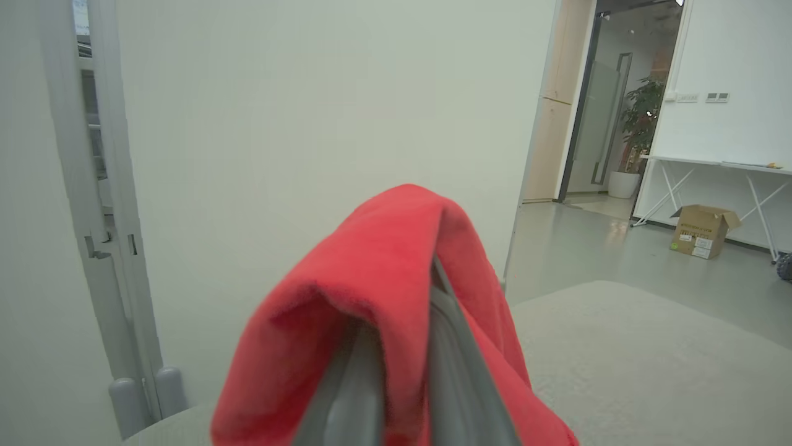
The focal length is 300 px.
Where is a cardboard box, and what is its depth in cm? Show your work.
Position in the image: (705, 223)
Edges: (700, 257), (708, 206)
Size in pixels = √((708 − 700)² + (257 − 206)²) = 52 px
Physical size ≈ 37.5 cm
Distance = focal length × physical size ÷ size in pixels = 300 × 37.5 ÷ 52 = 216.3 cm
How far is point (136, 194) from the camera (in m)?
0.48
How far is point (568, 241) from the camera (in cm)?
238.7
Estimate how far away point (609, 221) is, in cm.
302.8
